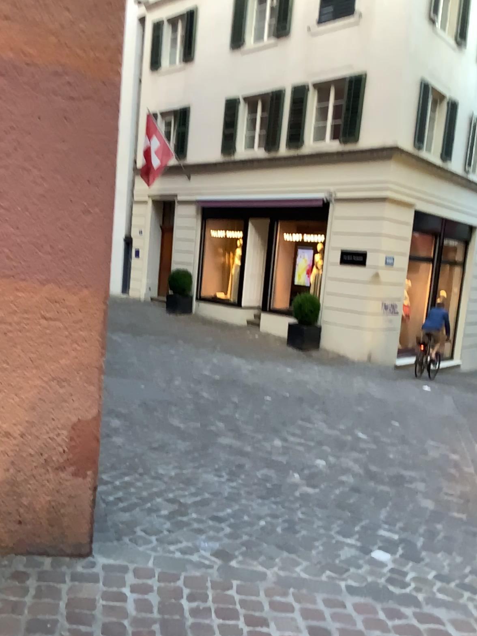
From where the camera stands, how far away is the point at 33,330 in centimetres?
241

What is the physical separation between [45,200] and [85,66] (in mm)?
500

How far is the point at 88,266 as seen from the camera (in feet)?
7.99

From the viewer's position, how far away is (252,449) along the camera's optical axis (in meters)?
4.73

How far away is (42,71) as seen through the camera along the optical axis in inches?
91.8

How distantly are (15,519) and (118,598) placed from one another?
0.54m

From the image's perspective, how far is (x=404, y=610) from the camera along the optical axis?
7.98ft

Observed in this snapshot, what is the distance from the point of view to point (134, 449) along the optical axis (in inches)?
169

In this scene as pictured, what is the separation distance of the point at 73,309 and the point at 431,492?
281 cm

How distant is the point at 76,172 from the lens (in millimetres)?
2390

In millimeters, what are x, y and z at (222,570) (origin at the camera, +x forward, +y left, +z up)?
(2557, 65, -1008)

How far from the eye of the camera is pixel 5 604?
211cm

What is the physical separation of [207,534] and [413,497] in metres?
1.61

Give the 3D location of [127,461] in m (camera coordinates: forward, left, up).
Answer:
(3.98, 0.68, -0.89)

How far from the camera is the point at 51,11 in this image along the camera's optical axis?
2320mm

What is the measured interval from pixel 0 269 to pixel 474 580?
2.34 m

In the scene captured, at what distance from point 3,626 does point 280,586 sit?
103 centimetres

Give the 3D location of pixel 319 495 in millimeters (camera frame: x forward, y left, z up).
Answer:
(3755, -472, -1033)
